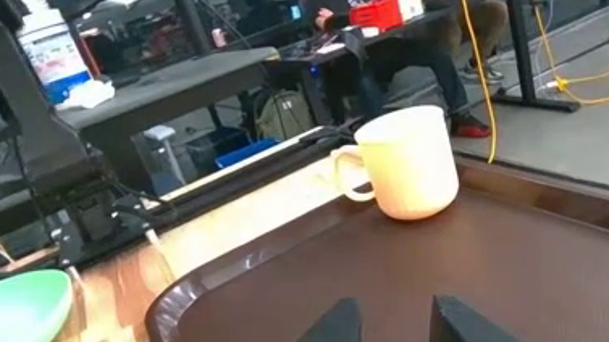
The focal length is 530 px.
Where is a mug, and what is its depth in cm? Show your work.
Position in the image: (406, 162)
Endpoints: (383, 116), (409, 220)
Span in pixels = √((409 − 383)² + (220 − 116)²) = 107 px
True span ≈ 10.5 cm
Depth = focal length × true span / span in pixels = 530 × 10.5 / 107 = 52.0 cm
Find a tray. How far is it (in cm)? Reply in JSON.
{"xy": [511, 307], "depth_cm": 35.7}
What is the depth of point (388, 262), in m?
0.462
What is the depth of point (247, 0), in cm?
356.3
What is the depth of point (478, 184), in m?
0.529
